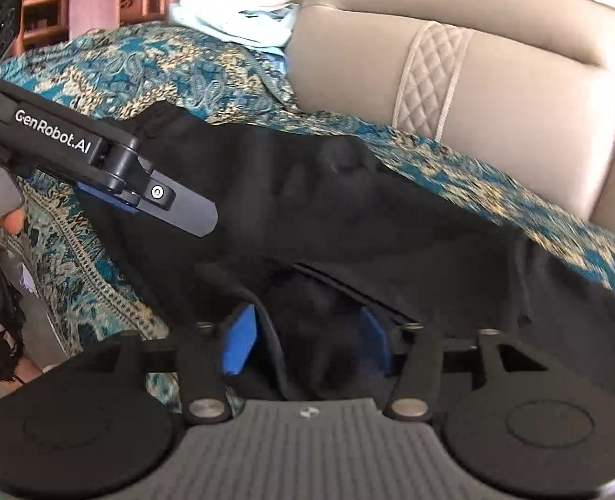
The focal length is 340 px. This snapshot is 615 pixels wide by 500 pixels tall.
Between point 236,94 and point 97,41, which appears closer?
point 97,41

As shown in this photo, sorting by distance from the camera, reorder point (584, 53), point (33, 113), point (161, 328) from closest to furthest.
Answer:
point (33, 113) < point (161, 328) < point (584, 53)

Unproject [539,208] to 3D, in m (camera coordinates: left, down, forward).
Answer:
(-0.279, -0.045, 0.349)

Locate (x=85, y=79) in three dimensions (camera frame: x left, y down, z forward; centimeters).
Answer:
(33.5, -24.7, 39.5)

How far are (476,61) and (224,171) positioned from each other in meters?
0.426

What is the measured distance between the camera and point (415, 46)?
1.586 feet

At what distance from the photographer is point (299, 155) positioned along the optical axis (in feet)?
1.036

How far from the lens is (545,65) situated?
0.387 m

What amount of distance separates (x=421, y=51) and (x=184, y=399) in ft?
1.920

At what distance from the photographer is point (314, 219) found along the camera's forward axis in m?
0.269

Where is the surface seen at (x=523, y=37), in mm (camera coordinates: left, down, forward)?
(-359, -342, 410)

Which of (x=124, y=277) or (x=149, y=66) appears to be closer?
(x=124, y=277)

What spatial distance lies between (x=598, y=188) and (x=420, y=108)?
0.321 m

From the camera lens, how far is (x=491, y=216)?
0.301 m

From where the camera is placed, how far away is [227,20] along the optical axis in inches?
24.23

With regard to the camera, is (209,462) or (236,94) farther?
(236,94)

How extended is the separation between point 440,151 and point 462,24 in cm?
24.5

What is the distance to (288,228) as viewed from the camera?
10.33 inches

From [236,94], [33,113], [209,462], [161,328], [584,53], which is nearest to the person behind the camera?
[209,462]

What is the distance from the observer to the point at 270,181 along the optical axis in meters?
0.295

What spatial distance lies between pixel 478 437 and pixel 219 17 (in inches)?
31.87

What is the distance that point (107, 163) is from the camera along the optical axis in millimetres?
117

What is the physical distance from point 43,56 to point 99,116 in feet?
0.544
